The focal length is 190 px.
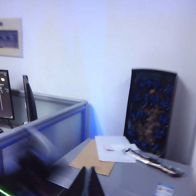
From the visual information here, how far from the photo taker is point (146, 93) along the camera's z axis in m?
0.926

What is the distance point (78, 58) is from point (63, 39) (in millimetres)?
159

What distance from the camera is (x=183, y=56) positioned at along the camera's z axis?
34.93 inches

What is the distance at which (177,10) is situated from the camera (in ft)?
2.835

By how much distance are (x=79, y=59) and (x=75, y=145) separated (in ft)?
1.709

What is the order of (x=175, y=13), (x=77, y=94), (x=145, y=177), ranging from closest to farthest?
(x=145, y=177)
(x=175, y=13)
(x=77, y=94)

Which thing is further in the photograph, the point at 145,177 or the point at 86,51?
the point at 86,51

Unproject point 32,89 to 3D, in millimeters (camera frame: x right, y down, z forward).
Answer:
(-467, -60, 1357)

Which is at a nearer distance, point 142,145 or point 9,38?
point 142,145

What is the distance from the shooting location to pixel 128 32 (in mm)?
986

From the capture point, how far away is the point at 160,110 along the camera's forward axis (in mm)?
898

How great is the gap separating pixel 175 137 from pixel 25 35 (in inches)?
45.42

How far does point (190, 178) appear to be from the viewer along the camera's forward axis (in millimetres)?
607

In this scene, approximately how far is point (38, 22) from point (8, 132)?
84.0 centimetres

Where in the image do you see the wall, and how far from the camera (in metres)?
(113, 94), 1.087 metres

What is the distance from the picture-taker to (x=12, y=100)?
1298 mm

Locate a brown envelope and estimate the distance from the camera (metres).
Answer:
(93, 160), 0.682 metres

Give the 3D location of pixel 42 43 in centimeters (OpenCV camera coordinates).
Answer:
(-36.8, -36.4, 124.8)

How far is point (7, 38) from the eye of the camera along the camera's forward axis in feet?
4.527
